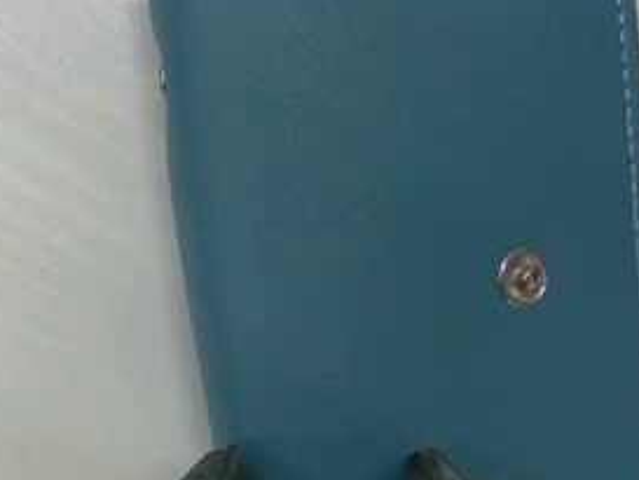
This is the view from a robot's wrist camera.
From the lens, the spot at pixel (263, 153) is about 5.7 in away.
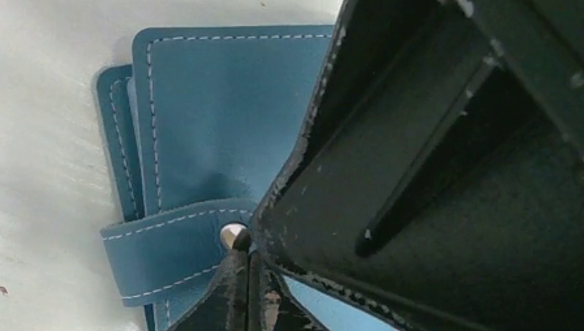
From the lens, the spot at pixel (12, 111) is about 5.3 in away.
